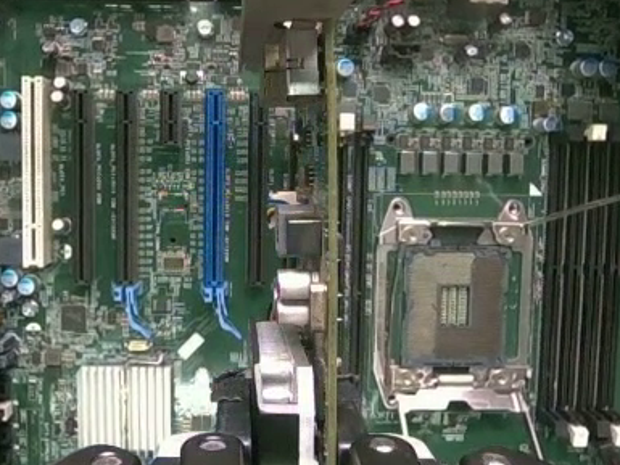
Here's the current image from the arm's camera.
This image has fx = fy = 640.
**Estimate depth: the motherboard. Measure in mm. Roughly is fine.**
299

**What's the actual width across the CPU socket in mm? Roughly is fine.**
77

**the depth at the CPU socket in mm? Roughly is fine.**
306

